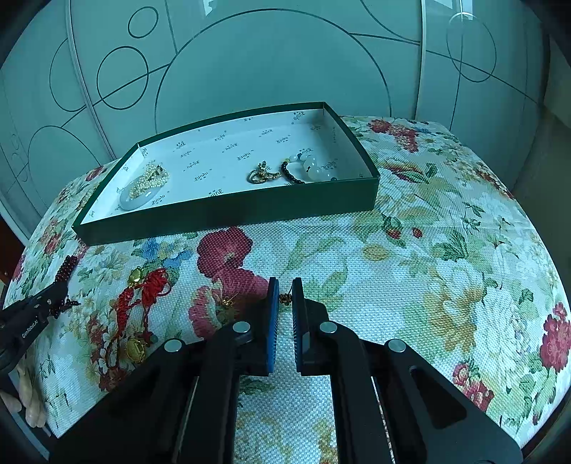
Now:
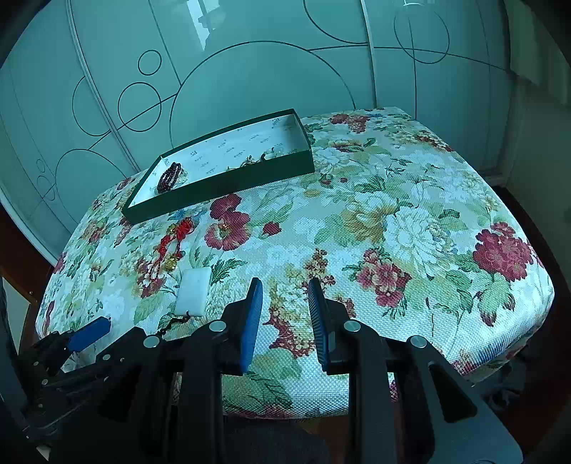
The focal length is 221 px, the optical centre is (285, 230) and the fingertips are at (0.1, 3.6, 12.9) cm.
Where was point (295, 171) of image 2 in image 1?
[347, 206]
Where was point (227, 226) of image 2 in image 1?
[230, 301]
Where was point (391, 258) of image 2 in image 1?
[479, 373]
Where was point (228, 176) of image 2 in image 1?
[235, 200]
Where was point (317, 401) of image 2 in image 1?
out of view
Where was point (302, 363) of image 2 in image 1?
out of view
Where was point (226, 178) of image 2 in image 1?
[232, 203]
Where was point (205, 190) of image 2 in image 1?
[192, 216]
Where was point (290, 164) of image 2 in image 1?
[344, 196]
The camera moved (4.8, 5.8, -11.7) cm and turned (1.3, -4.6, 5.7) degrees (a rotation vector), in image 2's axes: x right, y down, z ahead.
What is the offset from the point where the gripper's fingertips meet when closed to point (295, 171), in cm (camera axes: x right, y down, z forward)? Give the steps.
In image 1: (347, 206)
Lens distortion: small
Corrected for the turn = (347, 206) rotated by (-1.3, 4.6, -5.7) degrees = (364, 203)
Parallax in x = 364 - 295 = 69 px
Pixels from centre = 364 - 285 = 79 px
Depth = (focal length × move right - pixels from centre × move ahead) / parallax = (221 × 4.8 - 79 × (-11.7)) / 69 = (1060.8 - (-924.3)) / 69 = 1985.1 / 69 = 28.8 cm
Right of the camera ≈ 1.3 cm
Down from the camera ≈ -7.9 cm
From the fingertips = (right, down, depth) - fingertips = (1.3, -7.9, 28.8) - (0.1, 3.6, 12.9) = (1.2, -11.5, 15.9) cm
Would the fingertips close on that exact spot? no
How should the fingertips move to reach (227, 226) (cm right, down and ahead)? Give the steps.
In image 1: (230, 301)
Lens distortion: small
Corrected for the turn = (230, 301) rotated by (-1.3, 4.6, -5.7) degrees = (256, 310)
Parallax in y = 310 - 226 = 84 px
Pixels from centre = 310 - 230 = 80 px
Depth = (focal length × move down - pixels from centre × move ahead) / parallax = (221 × 5.8 - 80 × (-11.7)) / 84 = (1281.8 - (-936)) / 84 = 2217.8 / 84 = 26.4 cm
Right of the camera ≈ -7.1 cm
Down from the camera ≈ -0.4 cm
From the fingertips = (right, down, depth) - fingertips = (-7.1, -0.4, 26.4) - (0.1, 3.6, 12.9) = (-7.2, -4.0, 13.5) cm
Would the fingertips close on that exact spot? no
